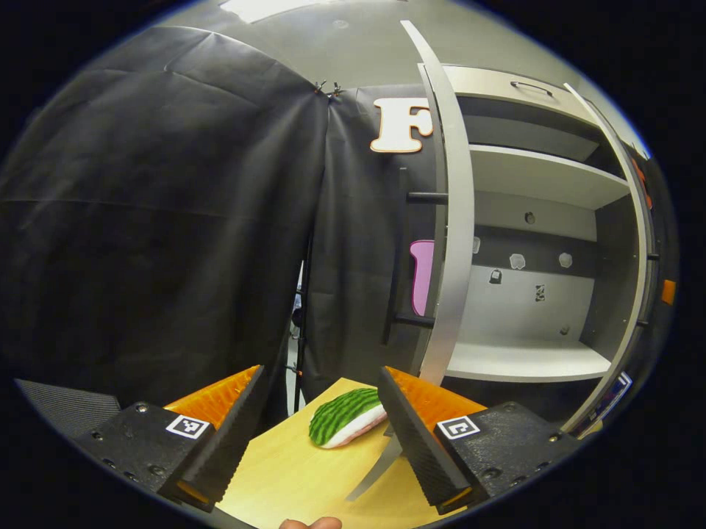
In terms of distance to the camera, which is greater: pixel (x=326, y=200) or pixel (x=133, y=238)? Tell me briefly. Seen from the camera, of pixel (x=326, y=200) and pixel (x=133, y=238) the further one is pixel (x=326, y=200).
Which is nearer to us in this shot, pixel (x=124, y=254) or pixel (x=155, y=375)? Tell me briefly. Between pixel (x=124, y=254) and pixel (x=155, y=375), the lens is nearest to pixel (x=124, y=254).
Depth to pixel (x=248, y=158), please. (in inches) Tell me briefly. Along the camera's viewing axis, pixel (x=248, y=158) is 19.3 inches out.
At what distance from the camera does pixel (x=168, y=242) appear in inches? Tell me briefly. Measured from the camera, pixel (x=168, y=242) is 14.0 inches away.
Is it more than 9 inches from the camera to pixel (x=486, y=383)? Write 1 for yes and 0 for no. 1
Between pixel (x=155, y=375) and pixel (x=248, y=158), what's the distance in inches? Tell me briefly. Pixel (x=155, y=375) and pixel (x=248, y=158) are 24.8 inches apart.
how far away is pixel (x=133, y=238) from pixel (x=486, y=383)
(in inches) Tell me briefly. The estimated distance from pixel (x=133, y=238) to pixel (x=486, y=383) is 34.1 inches.
